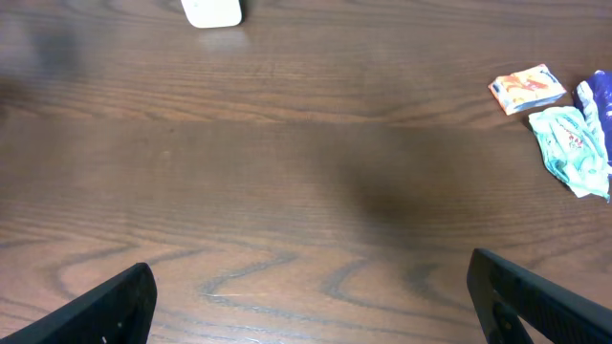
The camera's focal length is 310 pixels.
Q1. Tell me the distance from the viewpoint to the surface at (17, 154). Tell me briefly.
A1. Close to 43.6 cm.

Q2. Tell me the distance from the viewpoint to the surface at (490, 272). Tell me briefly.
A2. Close to 8.3 cm.

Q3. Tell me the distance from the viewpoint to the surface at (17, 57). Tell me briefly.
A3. Close to 51.5 cm.

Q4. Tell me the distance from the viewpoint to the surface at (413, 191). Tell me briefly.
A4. Close to 38.3 cm.

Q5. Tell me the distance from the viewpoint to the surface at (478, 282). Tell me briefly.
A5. Close to 8.8 cm.

